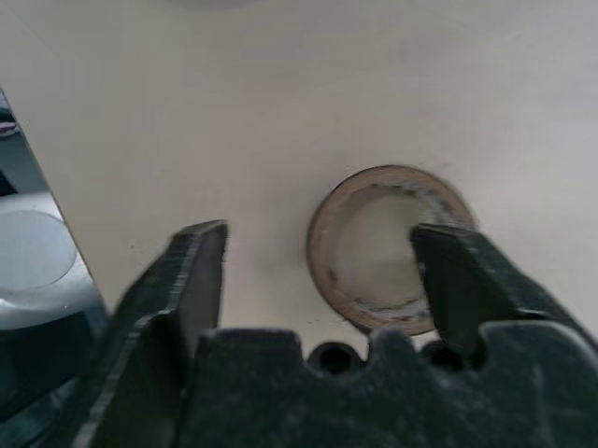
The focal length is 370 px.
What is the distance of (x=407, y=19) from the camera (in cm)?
12.3

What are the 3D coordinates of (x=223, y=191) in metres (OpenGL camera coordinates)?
(-0.024, 0.010, -0.122)

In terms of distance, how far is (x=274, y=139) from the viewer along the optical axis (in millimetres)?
123

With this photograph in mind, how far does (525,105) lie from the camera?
123mm

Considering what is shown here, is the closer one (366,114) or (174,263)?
(174,263)

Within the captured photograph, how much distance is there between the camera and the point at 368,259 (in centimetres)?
11.1

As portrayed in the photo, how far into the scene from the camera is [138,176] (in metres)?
0.123

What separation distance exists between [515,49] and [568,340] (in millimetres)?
105

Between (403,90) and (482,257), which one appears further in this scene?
(403,90)

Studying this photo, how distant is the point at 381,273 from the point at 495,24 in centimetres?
9.3

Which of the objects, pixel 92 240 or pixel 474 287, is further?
pixel 92 240

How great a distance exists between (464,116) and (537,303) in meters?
0.078

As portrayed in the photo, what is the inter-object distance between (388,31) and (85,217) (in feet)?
0.391

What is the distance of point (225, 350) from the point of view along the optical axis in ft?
0.189

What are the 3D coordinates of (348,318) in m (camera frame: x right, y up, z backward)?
(0.015, -0.029, -0.110)

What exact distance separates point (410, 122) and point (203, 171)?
7.1cm

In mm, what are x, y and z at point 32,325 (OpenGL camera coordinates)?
(-205, -81, -282)

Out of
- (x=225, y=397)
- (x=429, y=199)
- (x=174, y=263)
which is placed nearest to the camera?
(x=225, y=397)

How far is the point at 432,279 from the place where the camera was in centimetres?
10.8

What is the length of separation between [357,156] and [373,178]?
1.4 cm

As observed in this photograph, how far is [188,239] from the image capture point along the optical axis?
0.299 ft

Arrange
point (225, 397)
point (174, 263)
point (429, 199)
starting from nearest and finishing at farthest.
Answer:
point (225, 397)
point (174, 263)
point (429, 199)

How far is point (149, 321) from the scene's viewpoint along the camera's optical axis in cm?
6.2
